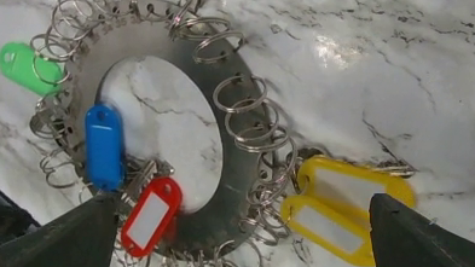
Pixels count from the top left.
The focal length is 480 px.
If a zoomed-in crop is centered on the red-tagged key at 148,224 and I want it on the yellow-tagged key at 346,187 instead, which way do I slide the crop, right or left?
right
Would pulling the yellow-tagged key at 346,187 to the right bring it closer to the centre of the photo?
no
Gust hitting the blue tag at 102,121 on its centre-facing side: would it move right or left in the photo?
left
